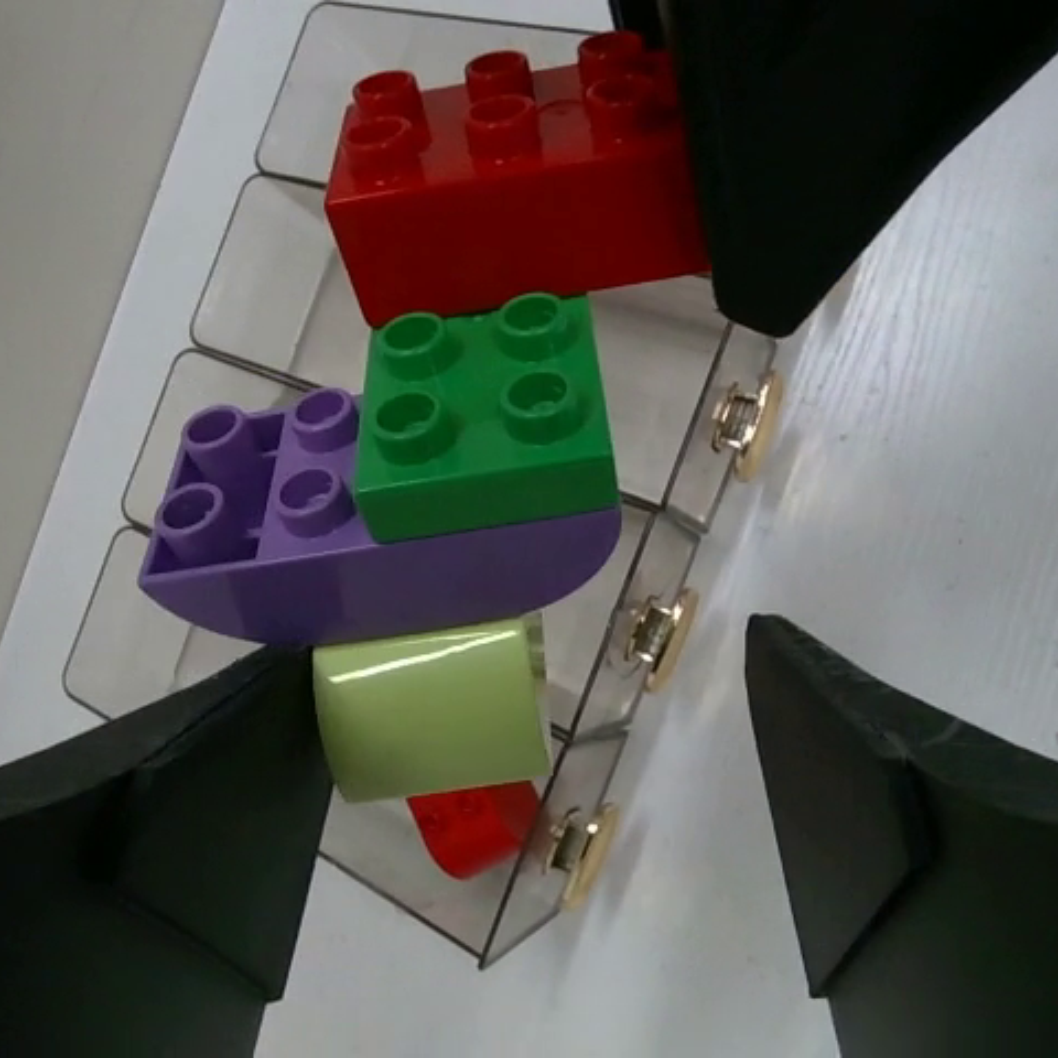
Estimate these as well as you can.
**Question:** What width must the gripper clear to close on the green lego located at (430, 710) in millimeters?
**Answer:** About 31 mm

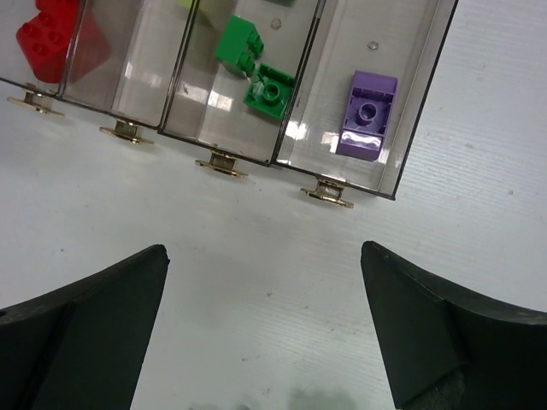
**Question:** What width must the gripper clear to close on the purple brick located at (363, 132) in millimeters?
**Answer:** About 31 mm

